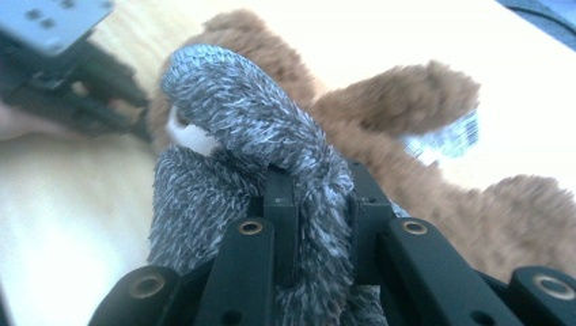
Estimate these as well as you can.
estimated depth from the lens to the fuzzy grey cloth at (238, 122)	3.6 inches
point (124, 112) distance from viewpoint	10.2 inches
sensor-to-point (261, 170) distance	3.8 inches
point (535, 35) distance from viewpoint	13.7 inches
